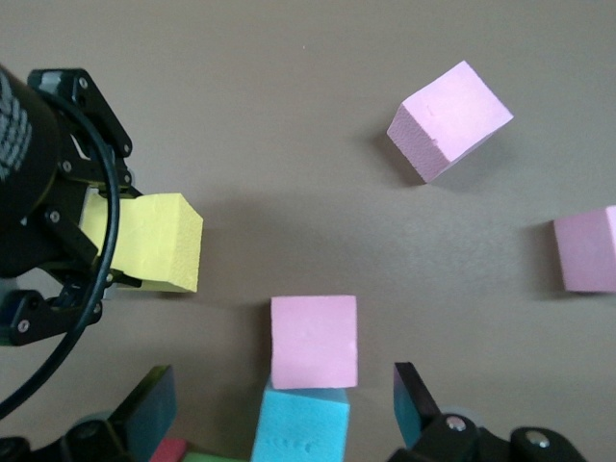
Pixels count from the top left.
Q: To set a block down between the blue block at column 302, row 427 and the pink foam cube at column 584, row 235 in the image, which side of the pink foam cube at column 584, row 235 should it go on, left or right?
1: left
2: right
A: 1
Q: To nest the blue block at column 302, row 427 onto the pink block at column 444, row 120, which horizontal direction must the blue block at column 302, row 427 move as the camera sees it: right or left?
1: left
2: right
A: 2
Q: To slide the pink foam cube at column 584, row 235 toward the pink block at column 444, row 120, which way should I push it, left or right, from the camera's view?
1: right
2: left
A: 2
